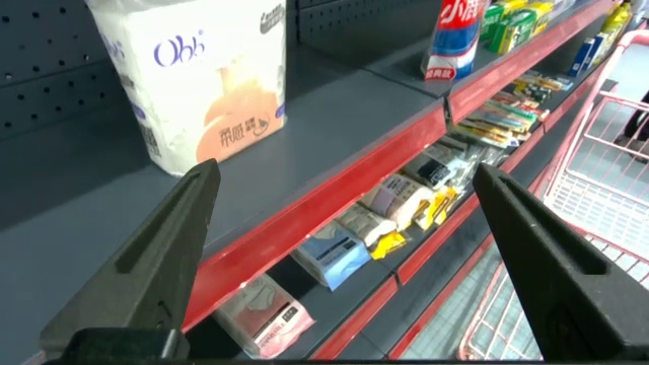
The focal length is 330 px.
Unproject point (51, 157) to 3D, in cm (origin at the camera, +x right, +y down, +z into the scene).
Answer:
(-30.7, -3.3, 37.4)

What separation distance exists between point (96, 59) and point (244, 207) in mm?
305

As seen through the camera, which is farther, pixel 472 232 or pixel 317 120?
pixel 472 232

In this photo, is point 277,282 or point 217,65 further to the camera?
point 277,282

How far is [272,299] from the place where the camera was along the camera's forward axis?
66.1 centimetres

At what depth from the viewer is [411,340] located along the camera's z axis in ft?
3.474

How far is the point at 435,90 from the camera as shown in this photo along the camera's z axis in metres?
0.472

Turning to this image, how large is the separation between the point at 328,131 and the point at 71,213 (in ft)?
0.907

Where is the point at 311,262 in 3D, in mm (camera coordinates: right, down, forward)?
(-25, 161, 717)

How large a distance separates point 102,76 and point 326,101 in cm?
29.6

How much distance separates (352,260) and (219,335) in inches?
12.10

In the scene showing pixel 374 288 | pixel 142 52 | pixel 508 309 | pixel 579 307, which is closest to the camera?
pixel 579 307

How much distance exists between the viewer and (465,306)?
1221 millimetres

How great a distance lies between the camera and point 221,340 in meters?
0.643

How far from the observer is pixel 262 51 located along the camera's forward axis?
320 mm

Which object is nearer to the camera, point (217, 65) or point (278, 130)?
point (217, 65)

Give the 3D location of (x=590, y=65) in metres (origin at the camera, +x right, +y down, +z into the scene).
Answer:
(1.142, -0.520, 1.412)

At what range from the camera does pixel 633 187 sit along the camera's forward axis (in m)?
1.586

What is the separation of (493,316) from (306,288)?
835mm

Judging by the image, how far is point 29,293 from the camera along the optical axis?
26.4cm

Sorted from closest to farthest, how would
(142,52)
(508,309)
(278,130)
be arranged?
(142,52)
(278,130)
(508,309)

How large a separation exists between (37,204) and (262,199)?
22.5cm

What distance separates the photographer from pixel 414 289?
1.144 metres
